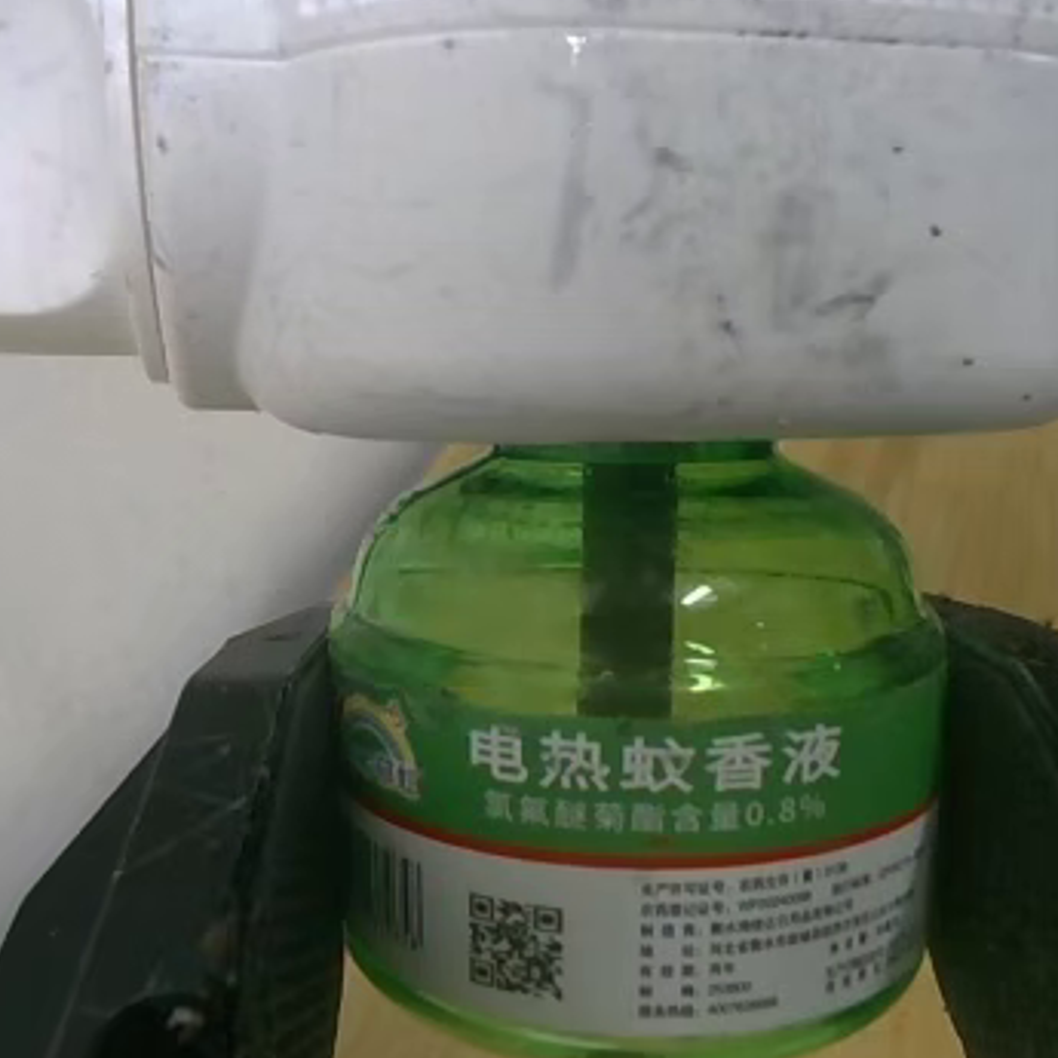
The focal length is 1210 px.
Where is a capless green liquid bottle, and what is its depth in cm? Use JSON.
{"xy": [633, 752], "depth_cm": 6.7}
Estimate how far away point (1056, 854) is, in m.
0.07
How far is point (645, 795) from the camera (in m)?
0.07
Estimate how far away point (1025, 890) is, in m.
0.07
